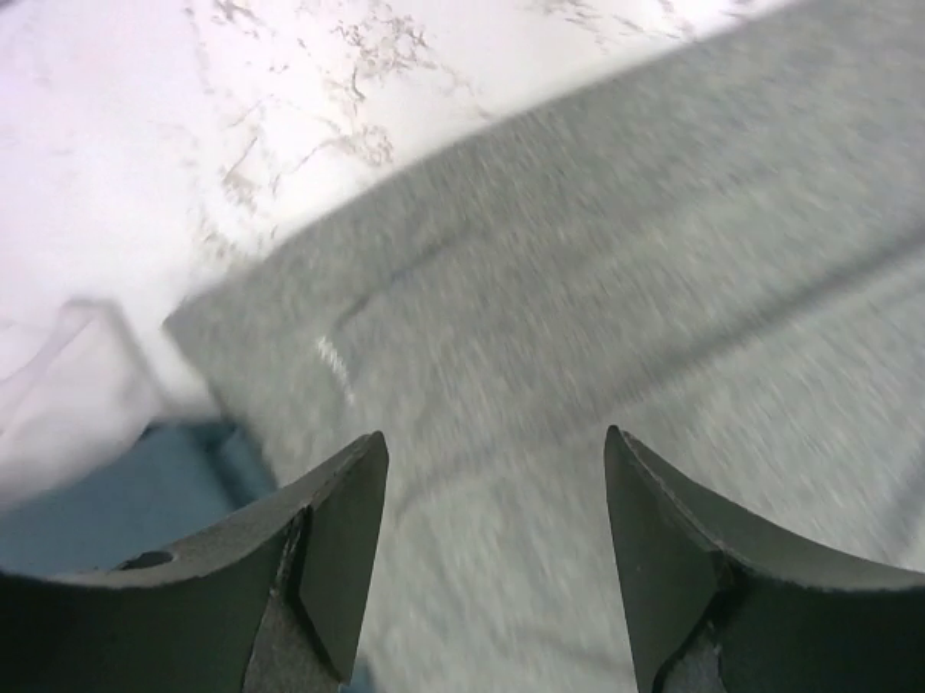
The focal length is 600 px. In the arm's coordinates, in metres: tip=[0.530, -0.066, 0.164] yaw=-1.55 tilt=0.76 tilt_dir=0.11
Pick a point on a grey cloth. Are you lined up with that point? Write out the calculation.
Grey cloth: at (712, 253)
Where the gripper would land, going straight down: (519, 372)
Gap right in the picture: about 0.088 m
Gap up in the picture: about 0.056 m
Picture right, in the arm's axes = (cos(yaw), sin(yaw)) = (cos(-1.55), sin(-1.55)) = (0.021, -1.000)
Picture up, in the arm's axes = (-sin(yaw), cos(yaw)) = (1.000, 0.021)
Move = gap right * picture right + gap up * picture up = 0.088 * (0.021, -1.000) + 0.056 * (1.000, 0.021) = (0.058, -0.087) m
Goal = tip + move = (0.530, -0.066) + (0.058, -0.087) = (0.588, -0.153) m
Distance to move = sqrt(0.058^2 + (-0.087)^2) = 0.105 m
Lined up (within 0.02 m)? 0.105 >= 0.02, so no
